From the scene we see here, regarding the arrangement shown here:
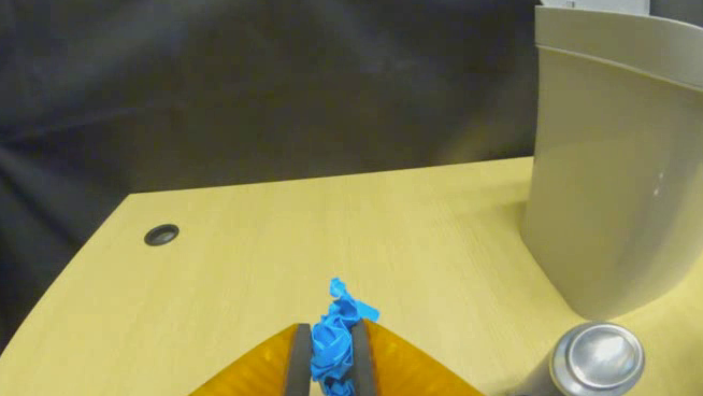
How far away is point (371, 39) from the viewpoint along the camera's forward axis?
1.455 ft

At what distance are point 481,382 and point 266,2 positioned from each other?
0.564 metres

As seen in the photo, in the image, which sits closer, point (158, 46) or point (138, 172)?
point (158, 46)

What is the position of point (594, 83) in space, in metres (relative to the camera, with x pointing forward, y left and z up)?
(0.216, -0.203, 0.101)

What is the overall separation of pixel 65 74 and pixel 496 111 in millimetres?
756

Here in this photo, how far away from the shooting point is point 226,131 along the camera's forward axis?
20.08 inches

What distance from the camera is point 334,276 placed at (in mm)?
371

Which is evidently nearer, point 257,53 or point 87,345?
point 87,345

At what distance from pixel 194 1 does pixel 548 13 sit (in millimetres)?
461

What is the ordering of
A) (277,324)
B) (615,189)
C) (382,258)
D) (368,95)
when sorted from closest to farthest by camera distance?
(615,189), (277,324), (382,258), (368,95)

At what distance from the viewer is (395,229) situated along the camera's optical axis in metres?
0.442

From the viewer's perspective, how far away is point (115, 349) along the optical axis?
0.259m

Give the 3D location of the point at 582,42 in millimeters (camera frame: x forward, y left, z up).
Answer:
(211, -197, 141)

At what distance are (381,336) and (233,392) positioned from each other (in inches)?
2.45

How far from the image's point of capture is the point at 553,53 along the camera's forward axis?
0.849ft

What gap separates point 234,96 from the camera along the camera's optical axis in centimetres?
47.8

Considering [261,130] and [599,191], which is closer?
[599,191]

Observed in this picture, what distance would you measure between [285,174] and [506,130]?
0.391 metres

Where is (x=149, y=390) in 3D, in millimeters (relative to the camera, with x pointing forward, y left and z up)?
(224, 174, -201)

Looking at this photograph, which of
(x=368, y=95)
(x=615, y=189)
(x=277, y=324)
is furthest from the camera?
(x=368, y=95)

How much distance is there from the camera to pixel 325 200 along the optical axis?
0.512m

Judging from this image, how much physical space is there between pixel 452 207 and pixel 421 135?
0.146m

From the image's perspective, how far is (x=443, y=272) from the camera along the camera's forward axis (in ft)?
1.191
